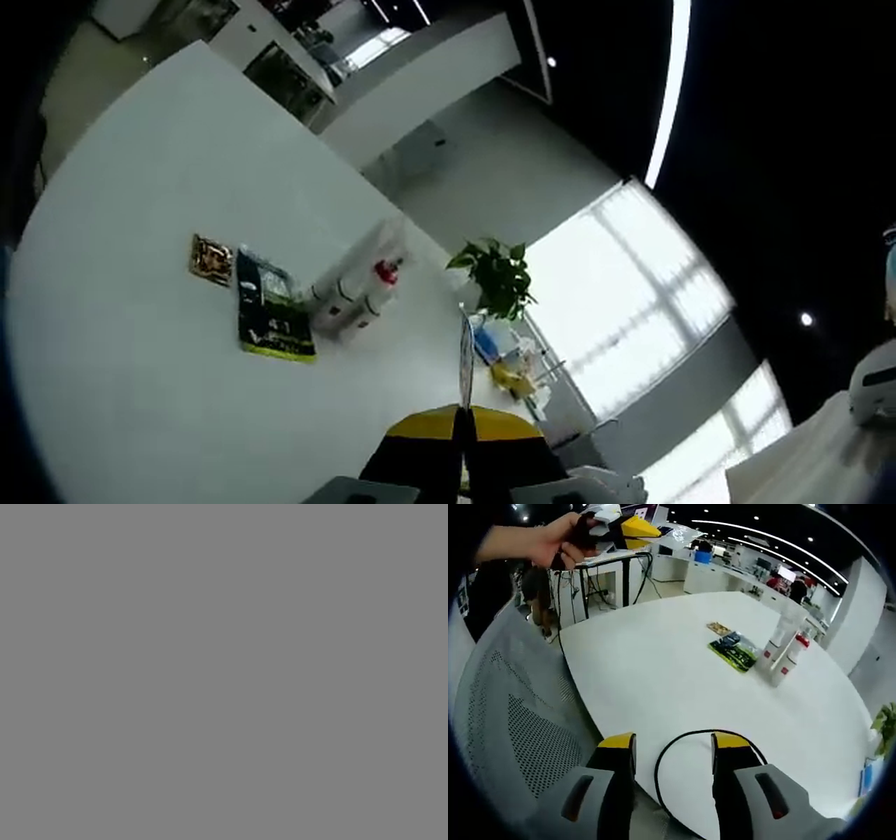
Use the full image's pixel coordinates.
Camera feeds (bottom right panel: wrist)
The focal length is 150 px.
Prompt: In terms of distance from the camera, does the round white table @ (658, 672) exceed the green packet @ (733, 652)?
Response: no

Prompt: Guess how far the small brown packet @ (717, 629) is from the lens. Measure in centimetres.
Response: 44.4

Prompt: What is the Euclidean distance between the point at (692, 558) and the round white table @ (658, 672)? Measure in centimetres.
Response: 334.5

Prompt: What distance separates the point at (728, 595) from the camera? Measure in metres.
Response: 0.804

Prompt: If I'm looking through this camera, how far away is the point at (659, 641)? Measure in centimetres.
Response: 35.8

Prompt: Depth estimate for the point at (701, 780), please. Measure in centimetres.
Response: 16.4

